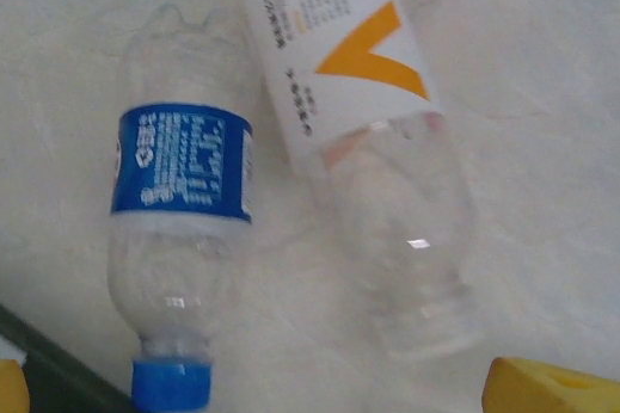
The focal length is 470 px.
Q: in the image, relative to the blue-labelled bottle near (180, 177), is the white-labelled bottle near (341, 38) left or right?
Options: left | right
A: right
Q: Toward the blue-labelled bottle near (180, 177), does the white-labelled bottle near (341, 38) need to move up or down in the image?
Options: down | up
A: down
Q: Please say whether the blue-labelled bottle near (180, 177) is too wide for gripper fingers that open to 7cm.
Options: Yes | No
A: No
